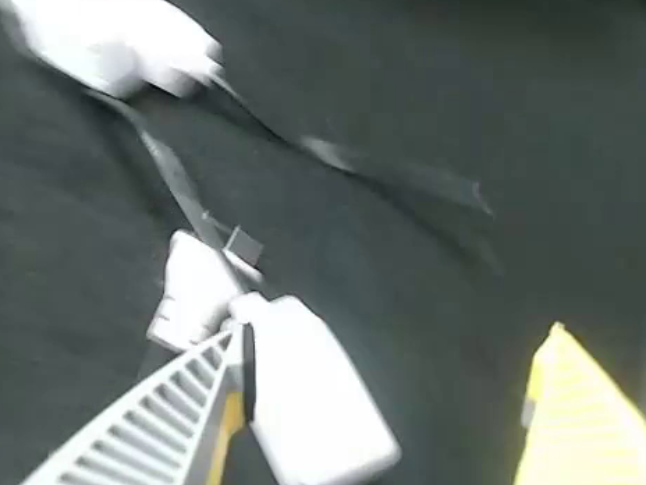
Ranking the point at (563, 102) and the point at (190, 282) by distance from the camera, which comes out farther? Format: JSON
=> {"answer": "point at (563, 102)"}
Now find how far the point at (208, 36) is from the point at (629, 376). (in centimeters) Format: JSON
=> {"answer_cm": 22.8}
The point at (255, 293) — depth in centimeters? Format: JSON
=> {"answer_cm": 22.0}
